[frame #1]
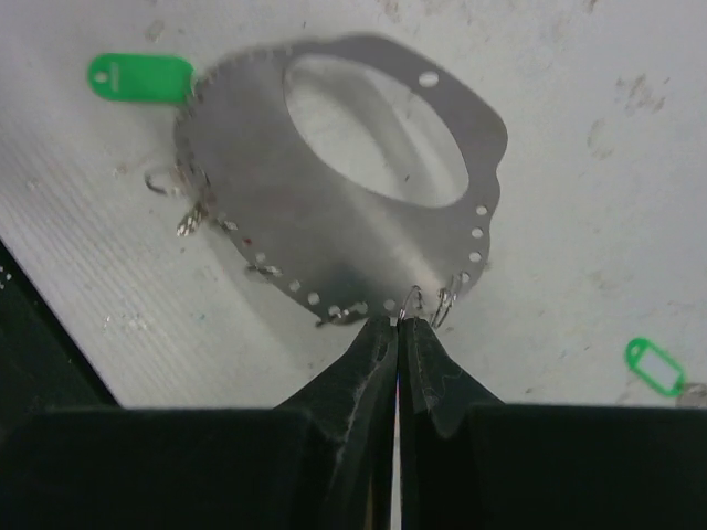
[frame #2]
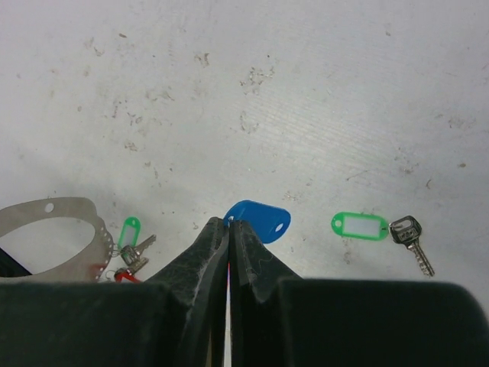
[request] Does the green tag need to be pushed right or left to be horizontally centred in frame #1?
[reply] right
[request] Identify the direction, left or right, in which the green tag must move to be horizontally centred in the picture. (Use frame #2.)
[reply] left
